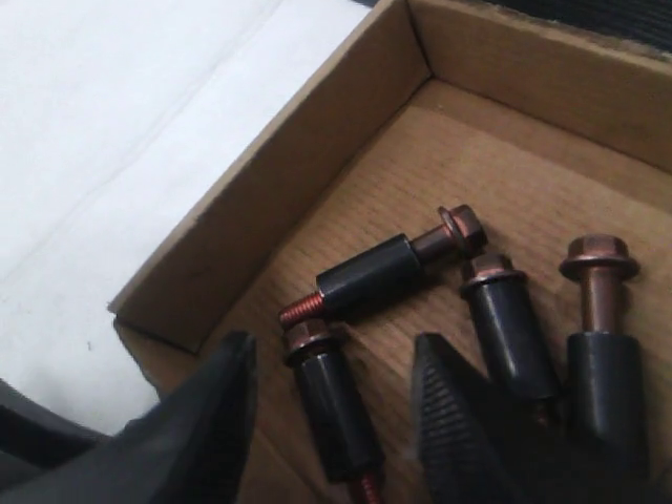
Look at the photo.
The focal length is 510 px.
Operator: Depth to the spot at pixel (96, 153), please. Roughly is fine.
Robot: Depth: 27 centimeters.
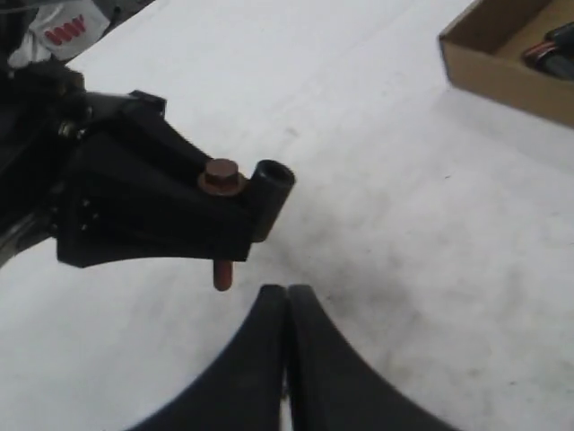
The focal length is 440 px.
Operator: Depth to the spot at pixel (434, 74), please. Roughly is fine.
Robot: Depth: 34 centimeters.
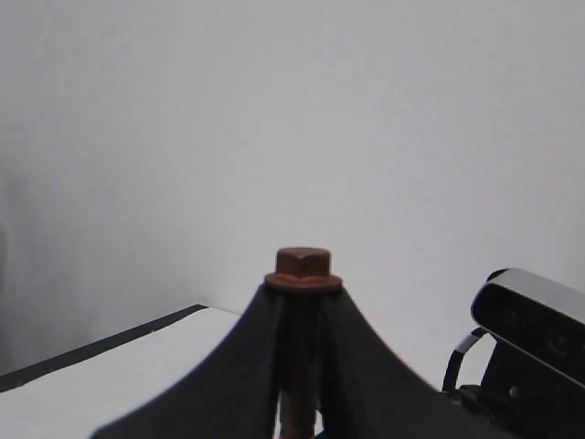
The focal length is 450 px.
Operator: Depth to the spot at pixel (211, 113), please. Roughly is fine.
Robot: Depth: 78 centimeters.
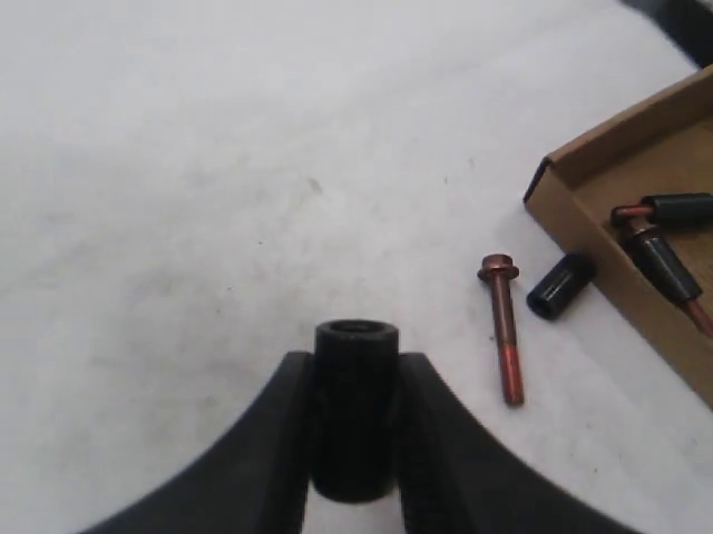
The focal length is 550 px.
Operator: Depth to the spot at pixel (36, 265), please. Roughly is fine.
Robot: Depth: 28 centimeters.
